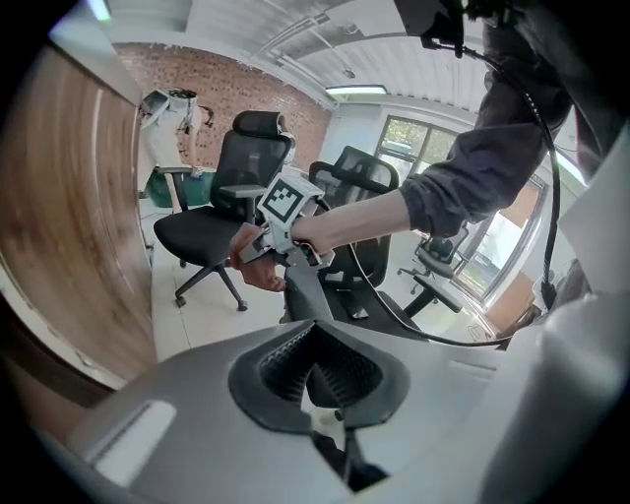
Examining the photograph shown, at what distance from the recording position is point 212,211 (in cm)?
86.6

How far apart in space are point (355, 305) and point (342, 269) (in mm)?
184

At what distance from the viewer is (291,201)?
207mm

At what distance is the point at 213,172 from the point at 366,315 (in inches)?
104.11

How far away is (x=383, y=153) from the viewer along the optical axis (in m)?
2.872

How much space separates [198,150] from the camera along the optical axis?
184.9cm

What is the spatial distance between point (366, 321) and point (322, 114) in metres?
4.359

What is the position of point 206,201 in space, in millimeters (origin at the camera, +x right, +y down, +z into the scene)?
(-1740, -742, 2016)

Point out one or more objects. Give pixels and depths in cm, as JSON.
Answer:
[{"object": "cloth", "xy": [250, 273], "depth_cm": 28.2}, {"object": "armrest", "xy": [304, 293], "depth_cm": 28.8}]

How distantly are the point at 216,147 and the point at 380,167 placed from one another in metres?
2.828

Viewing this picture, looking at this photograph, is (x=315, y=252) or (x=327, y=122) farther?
(x=327, y=122)

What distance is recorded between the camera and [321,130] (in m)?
3.217

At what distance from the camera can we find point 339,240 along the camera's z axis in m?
0.237

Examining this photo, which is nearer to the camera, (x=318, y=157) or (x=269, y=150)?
(x=269, y=150)

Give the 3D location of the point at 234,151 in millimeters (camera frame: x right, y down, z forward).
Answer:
(-519, -626, 796)

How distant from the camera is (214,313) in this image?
74.3cm

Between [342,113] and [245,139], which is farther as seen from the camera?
[342,113]

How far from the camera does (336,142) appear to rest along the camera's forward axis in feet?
10.666
